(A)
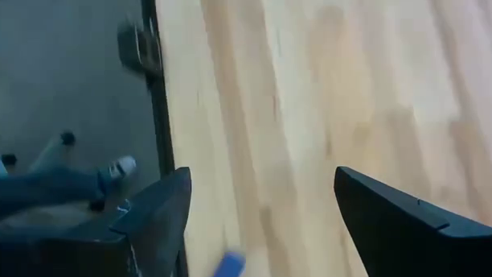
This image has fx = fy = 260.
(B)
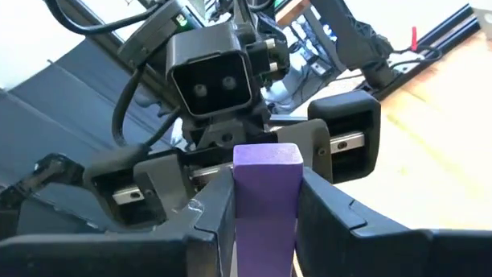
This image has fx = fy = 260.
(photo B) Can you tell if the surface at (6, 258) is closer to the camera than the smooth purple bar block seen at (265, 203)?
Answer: Yes
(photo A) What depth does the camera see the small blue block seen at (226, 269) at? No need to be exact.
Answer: 12 in
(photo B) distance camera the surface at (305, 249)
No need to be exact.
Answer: 4 in
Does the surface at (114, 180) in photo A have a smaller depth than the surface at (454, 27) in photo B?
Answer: Yes
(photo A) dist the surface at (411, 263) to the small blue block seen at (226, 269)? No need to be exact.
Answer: 10 in
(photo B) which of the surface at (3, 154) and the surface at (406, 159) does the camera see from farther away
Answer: The surface at (3, 154)
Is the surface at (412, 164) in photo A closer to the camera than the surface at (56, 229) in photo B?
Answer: Yes
